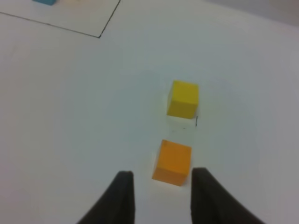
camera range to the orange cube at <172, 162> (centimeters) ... 35.5
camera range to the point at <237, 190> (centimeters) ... 38.9
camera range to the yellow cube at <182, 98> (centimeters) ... 41.8
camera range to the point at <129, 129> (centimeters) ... 41.9
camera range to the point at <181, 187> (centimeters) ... 37.7
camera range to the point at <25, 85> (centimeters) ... 43.5
